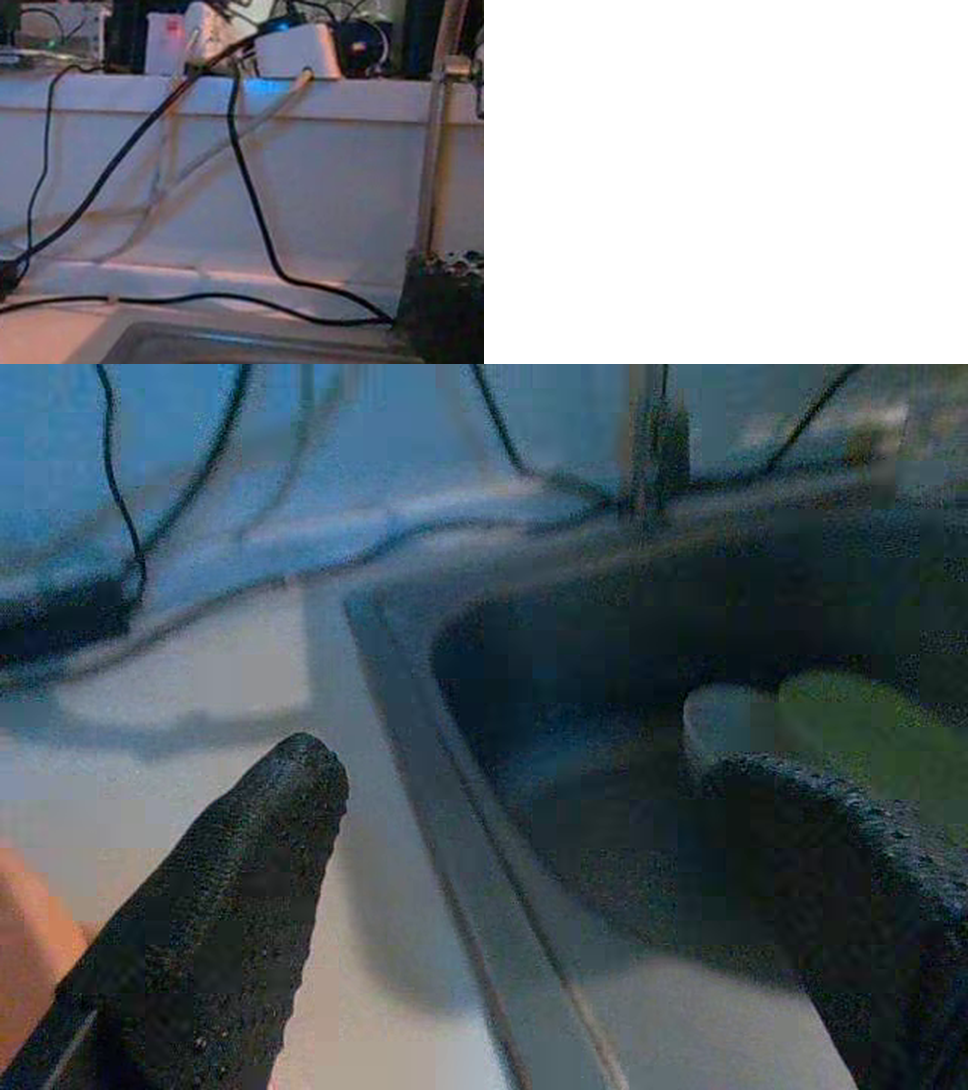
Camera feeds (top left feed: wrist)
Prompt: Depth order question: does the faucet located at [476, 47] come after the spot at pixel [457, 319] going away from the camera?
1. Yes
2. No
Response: 1. Yes

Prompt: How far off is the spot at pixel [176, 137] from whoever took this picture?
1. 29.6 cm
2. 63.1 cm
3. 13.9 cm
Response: 2. 63.1 cm

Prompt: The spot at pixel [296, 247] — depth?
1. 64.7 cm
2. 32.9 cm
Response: 1. 64.7 cm

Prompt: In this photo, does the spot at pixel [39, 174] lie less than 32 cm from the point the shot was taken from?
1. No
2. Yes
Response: 1. No

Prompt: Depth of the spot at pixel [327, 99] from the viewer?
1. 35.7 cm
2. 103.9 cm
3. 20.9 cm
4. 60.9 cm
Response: 4. 60.9 cm

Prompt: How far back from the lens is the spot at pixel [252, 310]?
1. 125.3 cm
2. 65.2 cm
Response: 2. 65.2 cm

